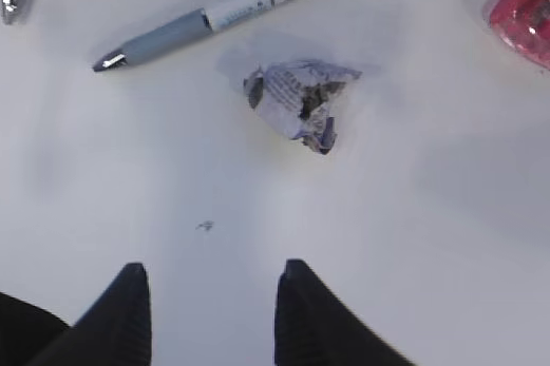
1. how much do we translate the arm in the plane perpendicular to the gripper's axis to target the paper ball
3.8 cm right, 1.3 cm up
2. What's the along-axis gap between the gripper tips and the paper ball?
10.2 cm
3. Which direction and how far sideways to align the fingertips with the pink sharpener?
12.8 cm right
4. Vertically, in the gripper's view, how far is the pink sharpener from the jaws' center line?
4.7 cm up
